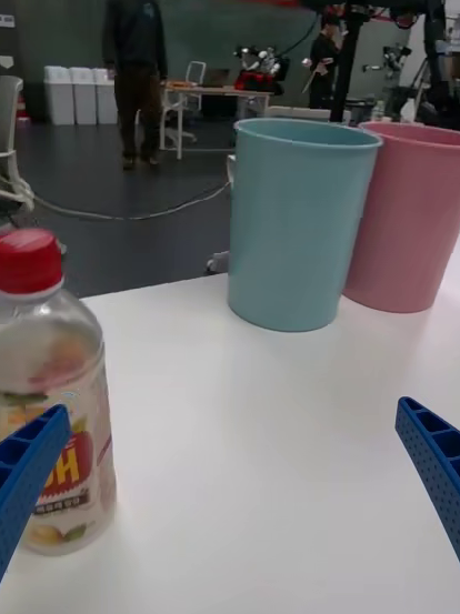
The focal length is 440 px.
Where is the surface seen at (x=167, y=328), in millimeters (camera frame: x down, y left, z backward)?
(25, 74, -521)

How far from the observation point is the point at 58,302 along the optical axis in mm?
221

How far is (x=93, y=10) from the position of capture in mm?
5672

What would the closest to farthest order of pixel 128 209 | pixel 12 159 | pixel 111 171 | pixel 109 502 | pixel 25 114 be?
pixel 109 502, pixel 12 159, pixel 128 209, pixel 111 171, pixel 25 114

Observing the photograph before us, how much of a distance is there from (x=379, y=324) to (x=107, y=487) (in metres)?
0.39

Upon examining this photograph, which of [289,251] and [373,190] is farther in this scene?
[373,190]

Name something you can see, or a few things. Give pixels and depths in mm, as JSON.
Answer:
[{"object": "bottle", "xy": [45, 393], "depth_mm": 218}]

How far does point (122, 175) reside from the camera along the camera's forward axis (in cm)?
438.9

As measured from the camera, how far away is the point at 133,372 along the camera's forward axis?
17.55 inches

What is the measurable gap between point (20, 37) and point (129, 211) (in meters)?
3.81

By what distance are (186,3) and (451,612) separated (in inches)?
295.72

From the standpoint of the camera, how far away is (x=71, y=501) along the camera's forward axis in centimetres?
26.5

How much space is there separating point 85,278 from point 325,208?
2207 mm

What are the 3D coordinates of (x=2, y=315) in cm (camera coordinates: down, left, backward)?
(0.4, 10.9, -21.0)

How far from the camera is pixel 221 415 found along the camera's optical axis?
1.304 feet

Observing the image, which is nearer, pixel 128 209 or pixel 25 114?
pixel 128 209

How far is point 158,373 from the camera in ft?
1.46

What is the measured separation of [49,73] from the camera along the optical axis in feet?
18.49
